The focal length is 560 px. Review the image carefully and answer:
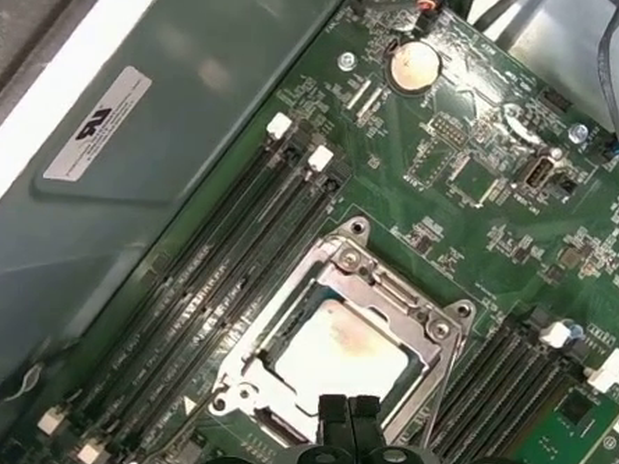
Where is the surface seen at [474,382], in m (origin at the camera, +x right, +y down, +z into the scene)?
(0.067, 0.061, 0.228)

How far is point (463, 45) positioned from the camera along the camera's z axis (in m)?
0.23

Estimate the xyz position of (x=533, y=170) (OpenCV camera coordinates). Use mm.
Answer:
(89, -24, 217)

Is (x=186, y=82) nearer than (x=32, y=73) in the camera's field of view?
No

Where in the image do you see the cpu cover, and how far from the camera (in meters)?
[409,301], 0.225 meters

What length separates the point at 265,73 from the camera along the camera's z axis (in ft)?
0.69

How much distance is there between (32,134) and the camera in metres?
0.08

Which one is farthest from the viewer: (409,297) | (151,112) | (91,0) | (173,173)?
(409,297)

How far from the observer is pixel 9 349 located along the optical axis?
18.1cm

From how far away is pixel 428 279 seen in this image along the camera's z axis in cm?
23.1

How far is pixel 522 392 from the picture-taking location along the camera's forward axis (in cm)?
22.7

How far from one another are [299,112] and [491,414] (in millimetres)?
148

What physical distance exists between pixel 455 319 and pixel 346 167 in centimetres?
7.8

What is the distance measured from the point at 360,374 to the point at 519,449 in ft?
0.23

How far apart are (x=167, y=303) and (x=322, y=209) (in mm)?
75

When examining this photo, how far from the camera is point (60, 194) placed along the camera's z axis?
12.9 centimetres

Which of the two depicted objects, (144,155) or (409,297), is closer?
(144,155)

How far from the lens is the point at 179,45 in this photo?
5.02 inches
